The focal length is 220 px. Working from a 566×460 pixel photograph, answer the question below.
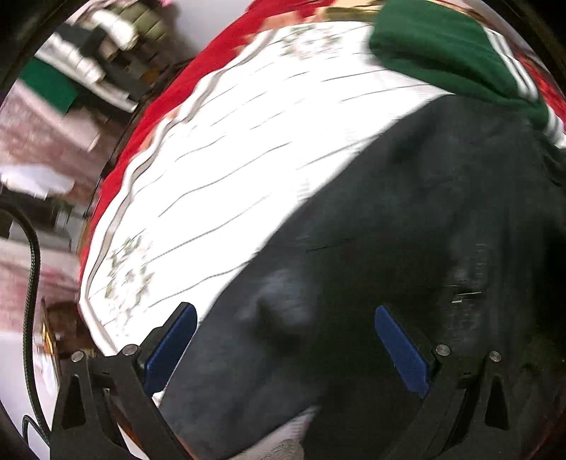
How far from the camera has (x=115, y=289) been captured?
0.230 metres

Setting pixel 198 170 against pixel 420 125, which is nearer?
pixel 420 125

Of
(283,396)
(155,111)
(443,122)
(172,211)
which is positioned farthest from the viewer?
(155,111)

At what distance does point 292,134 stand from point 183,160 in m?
0.139

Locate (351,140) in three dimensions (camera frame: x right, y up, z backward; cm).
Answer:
(6.5, 9.3, -19.0)

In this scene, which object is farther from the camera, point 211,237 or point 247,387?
point 211,237

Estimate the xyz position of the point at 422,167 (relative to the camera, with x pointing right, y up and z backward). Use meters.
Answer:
(0.121, 0.060, -0.154)

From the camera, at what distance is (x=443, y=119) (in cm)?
15.7

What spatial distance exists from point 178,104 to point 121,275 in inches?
11.55

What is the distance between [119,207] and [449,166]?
0.409m

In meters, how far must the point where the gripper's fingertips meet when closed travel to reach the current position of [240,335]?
0.064

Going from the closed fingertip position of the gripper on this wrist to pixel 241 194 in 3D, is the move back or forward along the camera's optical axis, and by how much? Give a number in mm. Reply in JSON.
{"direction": "forward", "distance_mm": 81}

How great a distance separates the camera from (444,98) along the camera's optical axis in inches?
6.38

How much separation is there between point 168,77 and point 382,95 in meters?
1.589

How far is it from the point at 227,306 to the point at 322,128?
0.195 metres

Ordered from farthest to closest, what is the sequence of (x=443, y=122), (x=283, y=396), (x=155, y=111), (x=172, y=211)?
(x=155, y=111) > (x=172, y=211) > (x=443, y=122) > (x=283, y=396)

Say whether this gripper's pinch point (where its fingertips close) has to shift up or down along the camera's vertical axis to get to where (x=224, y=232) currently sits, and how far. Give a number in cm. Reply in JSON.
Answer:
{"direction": "up", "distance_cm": 3.8}

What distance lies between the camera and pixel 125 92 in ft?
2.150

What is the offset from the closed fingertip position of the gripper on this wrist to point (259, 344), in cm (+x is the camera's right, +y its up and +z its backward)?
(-2.0, -5.0, -2.0)

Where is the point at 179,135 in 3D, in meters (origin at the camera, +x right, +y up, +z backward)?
(-0.147, 0.140, -0.252)

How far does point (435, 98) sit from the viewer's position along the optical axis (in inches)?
6.59

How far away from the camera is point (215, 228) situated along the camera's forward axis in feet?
0.691

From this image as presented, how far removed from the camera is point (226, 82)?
0.266 metres

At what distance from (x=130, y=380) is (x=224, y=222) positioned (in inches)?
6.97

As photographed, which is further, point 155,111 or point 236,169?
point 155,111

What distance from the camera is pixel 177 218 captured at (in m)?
0.223

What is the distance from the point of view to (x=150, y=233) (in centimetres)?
23.0
